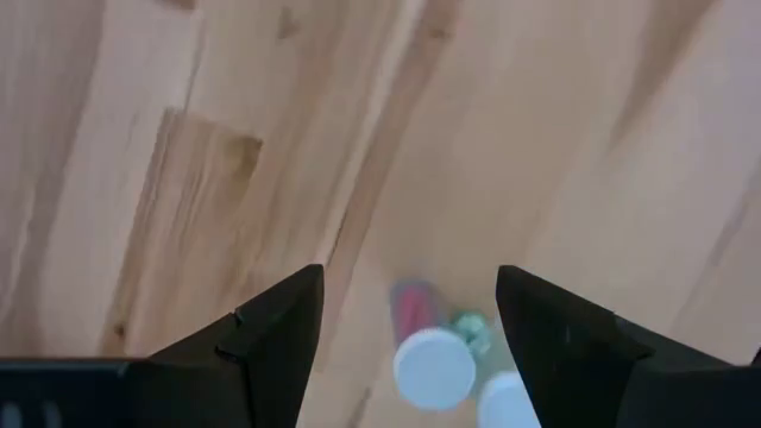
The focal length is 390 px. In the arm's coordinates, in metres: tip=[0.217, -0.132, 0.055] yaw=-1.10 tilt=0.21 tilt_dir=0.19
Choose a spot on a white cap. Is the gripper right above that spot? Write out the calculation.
White cap: at (434, 363)
Spot straight below the gripper: (396, 234)
Gap right in the picture ≈ 0.006 m
Gap up in the picture ≈ -0.031 m
Picture right, in the arm's axes = (cos(yaw), sin(yaw)) = (cos(-1.10), sin(-1.10)) = (0.454, -0.891)
Picture up, in the arm's axes = (-sin(yaw), cos(yaw)) = (0.891, 0.454)
Move = gap right × picture right + gap up × picture up = 0.006 × (0.454, -0.891) + (-0.031) × (0.891, 0.454) = (-0.025, -0.019) m
New position = tip + move = (0.217, -0.132) + (-0.025, -0.019) = (0.192, -0.151) m
Distance to move = √((-0.025)² + (-0.019)²) = 0.031 m
Lined up (within 0.02 m)? 0.031 ≥ 0.02, so no
